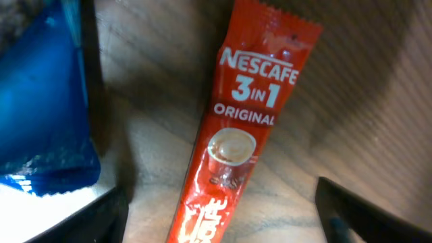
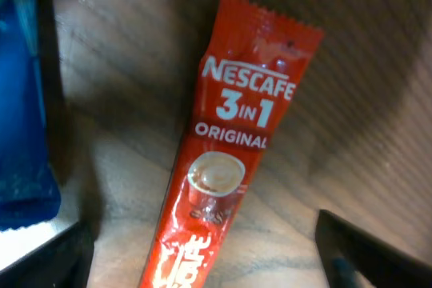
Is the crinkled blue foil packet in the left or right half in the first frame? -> Left.
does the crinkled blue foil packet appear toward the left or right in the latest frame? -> Left.
